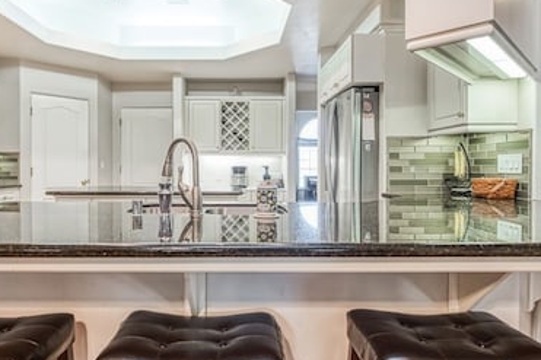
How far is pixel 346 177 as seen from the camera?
3806mm

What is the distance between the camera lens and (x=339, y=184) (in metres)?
3.97

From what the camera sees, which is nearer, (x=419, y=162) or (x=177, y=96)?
(x=419, y=162)

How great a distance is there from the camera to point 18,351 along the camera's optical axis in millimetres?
1032

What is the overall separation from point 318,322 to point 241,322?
36 cm

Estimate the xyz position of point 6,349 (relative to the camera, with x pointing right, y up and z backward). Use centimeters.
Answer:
(-63, -40, -103)

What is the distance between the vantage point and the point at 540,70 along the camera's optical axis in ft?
9.25

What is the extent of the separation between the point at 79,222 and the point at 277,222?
68 cm

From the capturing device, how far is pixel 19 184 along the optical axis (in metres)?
5.17

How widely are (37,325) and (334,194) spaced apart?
311cm

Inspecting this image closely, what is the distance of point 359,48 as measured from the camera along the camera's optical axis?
3.52 m

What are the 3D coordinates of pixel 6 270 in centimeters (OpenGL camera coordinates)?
(-70, -24, -116)

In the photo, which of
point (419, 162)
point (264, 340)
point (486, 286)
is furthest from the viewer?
point (419, 162)

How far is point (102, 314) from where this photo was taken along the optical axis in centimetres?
150

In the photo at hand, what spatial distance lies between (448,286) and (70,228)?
48.7 inches

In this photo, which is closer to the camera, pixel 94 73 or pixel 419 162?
pixel 419 162

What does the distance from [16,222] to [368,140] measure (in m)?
2.68

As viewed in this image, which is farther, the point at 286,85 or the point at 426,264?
the point at 286,85

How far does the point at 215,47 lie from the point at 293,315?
4487 mm

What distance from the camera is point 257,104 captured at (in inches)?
256

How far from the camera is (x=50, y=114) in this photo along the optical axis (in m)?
5.52

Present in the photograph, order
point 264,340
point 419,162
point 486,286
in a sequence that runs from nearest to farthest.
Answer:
point 264,340
point 486,286
point 419,162

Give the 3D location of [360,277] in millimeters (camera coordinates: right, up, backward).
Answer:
(292, -325, -1585)
